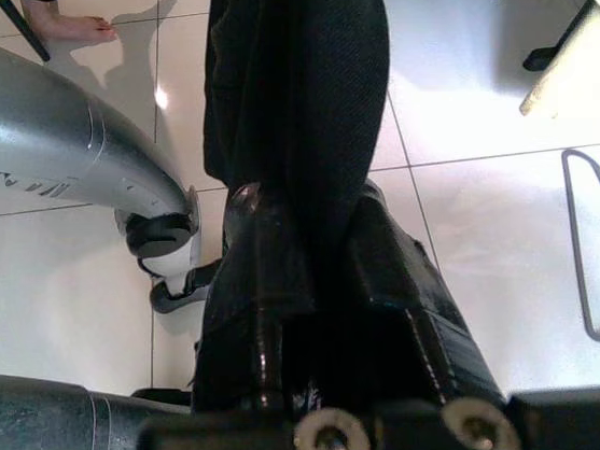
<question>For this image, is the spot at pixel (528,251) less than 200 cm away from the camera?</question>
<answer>Yes</answer>
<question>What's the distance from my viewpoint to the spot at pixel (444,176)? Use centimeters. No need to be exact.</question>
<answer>The depth is 91 cm.</answer>
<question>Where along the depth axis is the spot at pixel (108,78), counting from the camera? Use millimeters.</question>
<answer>1022 mm from the camera.</answer>
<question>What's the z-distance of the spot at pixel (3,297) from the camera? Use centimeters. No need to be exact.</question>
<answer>Somewhere near 80 cm.</answer>
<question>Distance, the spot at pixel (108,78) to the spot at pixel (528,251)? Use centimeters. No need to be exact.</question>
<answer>Approximately 101 cm.</answer>
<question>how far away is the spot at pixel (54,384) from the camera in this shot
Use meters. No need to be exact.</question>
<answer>Somewhere near 0.26 m.</answer>
